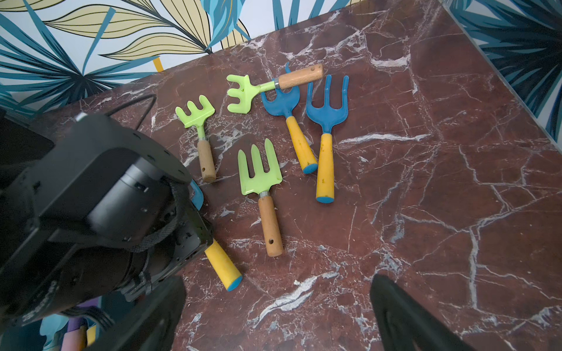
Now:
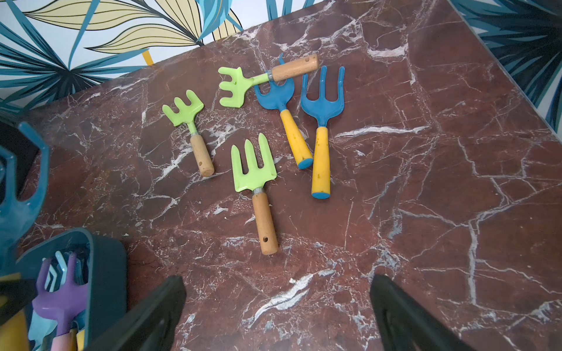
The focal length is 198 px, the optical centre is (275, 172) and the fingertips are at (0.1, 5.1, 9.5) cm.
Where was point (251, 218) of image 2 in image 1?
[257, 221]
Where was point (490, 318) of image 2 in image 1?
[491, 322]
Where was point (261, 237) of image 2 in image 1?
[267, 239]
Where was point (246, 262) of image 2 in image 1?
[251, 264]
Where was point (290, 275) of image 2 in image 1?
[294, 277]
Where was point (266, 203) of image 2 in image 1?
[272, 206]
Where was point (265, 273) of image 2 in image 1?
[270, 275]
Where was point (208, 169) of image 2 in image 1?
[210, 175]
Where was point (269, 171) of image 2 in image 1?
[274, 175]
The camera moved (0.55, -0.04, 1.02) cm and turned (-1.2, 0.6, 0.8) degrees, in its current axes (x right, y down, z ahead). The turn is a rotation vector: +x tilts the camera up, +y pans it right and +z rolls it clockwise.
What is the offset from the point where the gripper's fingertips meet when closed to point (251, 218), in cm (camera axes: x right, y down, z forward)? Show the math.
Same point in image 1: (257, 221)
Lens distortion: small
With the camera's turn undone = (257, 221) rotated by (1.2, -0.6, -0.8) degrees = (256, 217)
Shift in x = 256 - 251 = 5 px, too small to triangulate
Depth ≈ 30.5 cm
Right of the camera ≈ -3.7 cm
Down from the camera ≈ 6.6 cm
From the fingertips = (right, down, depth) - fingertips = (-3.7, 6.6, 30.5) - (0.1, 5.1, 9.5) = (-3.8, 1.5, 21.0) cm
Would the fingertips close on that exact spot? no
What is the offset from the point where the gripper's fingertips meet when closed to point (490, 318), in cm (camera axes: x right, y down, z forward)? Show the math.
Same point in image 1: (491, 322)
Lens distortion: small
With the camera's turn undone = (491, 322) rotated by (1.2, -0.6, -0.8) degrees = (485, 311)
Shift in y = 311 - 318 = -7 px, too small to triangulate
Depth ≈ 20.4 cm
Right of the camera ≈ 22.2 cm
Down from the camera ≈ 14.1 cm
From the fingertips = (right, down, depth) - fingertips = (22.2, 14.1, 20.4) - (0.1, 5.1, 9.5) = (22.1, 9.0, 10.9) cm
Would the fingertips close on that exact spot? no
